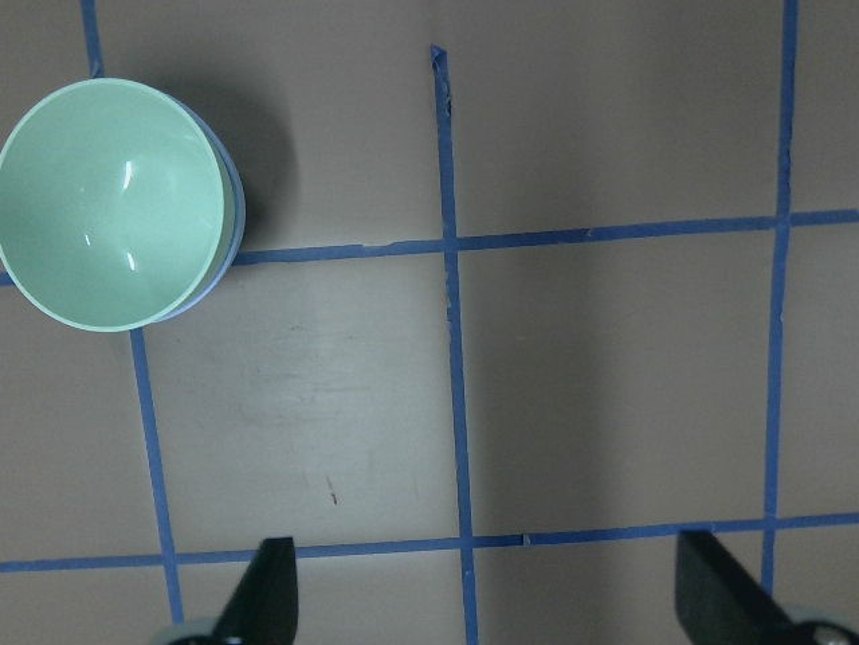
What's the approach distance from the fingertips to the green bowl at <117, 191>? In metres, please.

Approx. 0.288m

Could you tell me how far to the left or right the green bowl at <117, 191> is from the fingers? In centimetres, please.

Left 23.5cm

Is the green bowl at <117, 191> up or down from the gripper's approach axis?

Up

